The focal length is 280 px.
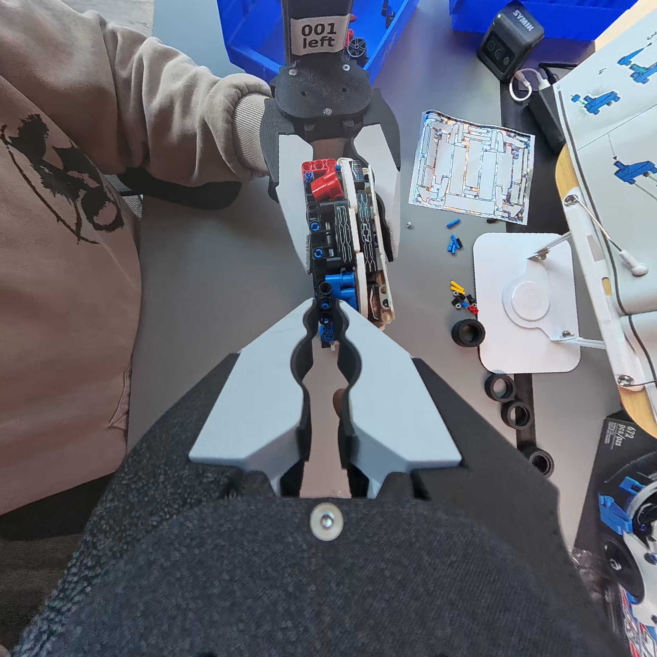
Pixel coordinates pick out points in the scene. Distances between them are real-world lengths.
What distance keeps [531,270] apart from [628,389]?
0.22 metres

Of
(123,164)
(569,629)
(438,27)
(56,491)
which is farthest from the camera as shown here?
(438,27)

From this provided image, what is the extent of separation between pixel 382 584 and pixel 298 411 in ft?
0.13

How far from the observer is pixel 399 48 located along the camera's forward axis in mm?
467

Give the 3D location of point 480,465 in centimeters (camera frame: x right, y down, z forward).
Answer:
(3.5, 3.1, 6.3)

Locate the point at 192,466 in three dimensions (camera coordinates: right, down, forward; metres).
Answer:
(-0.031, 0.031, 0.062)

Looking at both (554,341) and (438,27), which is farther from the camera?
(438,27)

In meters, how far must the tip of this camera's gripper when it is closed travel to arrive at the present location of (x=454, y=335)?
0.34

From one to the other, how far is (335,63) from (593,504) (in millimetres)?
641

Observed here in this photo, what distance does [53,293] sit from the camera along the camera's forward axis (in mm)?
286

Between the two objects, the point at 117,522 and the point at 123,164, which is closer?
the point at 117,522

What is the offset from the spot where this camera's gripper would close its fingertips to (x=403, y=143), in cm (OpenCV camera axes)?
(12.3, -29.1, 30.2)

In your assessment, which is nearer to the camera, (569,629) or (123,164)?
(569,629)

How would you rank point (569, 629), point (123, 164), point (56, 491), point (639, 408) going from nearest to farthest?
point (569, 629)
point (639, 408)
point (56, 491)
point (123, 164)

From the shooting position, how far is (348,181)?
0.525 ft

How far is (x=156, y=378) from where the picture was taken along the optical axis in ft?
1.31

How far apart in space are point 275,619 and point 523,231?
0.57m

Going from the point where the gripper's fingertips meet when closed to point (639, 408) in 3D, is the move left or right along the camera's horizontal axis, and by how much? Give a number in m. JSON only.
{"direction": "right", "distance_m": 0.319}

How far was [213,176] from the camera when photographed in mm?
349

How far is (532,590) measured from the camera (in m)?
0.04

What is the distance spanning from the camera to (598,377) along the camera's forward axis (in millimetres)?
446

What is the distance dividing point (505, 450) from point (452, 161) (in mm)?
524

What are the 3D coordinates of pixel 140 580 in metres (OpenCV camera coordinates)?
(-0.029, 0.039, 0.043)

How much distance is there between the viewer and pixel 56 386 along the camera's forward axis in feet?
0.96

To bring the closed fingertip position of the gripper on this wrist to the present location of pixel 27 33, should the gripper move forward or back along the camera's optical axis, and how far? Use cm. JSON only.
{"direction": "forward", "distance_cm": 10.6}

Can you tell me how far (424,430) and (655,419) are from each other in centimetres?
36.6

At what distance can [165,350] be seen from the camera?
1.326 feet
